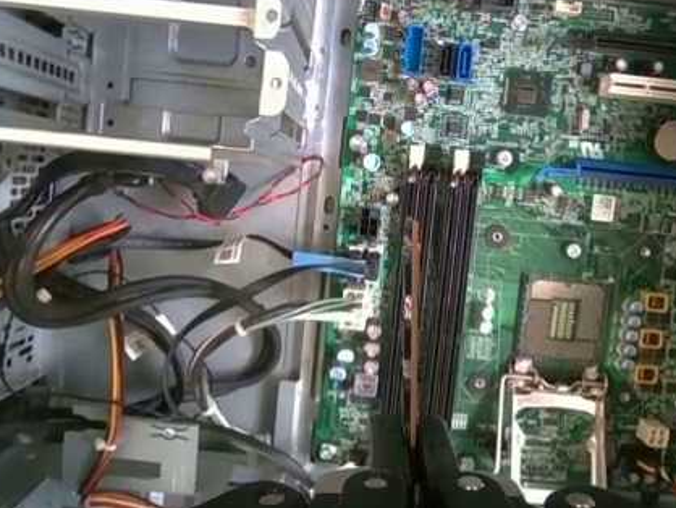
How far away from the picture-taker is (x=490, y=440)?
0.33 m

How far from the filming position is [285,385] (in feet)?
1.10

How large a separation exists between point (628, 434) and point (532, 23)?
212 mm

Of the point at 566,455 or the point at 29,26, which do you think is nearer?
the point at 29,26

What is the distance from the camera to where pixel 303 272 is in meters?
0.32

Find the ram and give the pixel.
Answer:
(409, 316)

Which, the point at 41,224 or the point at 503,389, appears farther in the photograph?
the point at 503,389

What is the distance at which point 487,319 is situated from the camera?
12.43 inches

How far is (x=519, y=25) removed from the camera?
11.91 inches

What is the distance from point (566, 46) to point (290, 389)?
221mm

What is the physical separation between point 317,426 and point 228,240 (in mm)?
105

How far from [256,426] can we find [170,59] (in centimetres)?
19.6

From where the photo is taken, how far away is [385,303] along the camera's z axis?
1.040 ft

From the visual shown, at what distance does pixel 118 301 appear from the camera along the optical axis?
26.7cm

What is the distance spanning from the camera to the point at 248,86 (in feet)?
1.07

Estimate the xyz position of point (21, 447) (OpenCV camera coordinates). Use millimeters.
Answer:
(-143, 88, 295)

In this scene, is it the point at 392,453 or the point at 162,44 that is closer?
the point at 392,453

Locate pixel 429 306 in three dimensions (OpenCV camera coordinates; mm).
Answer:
(46, 26, 318)
